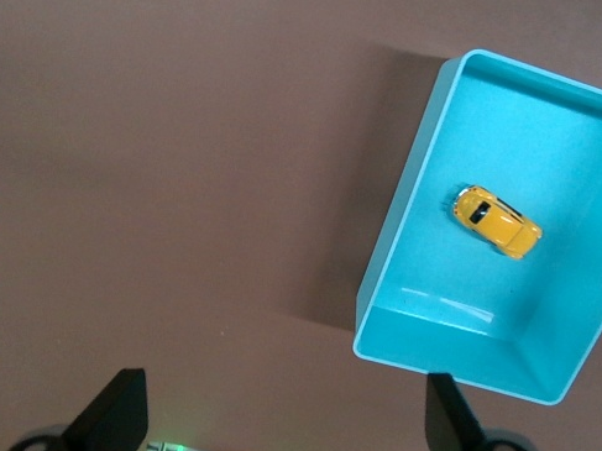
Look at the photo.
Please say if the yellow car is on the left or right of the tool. right
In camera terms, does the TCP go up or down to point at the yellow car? up
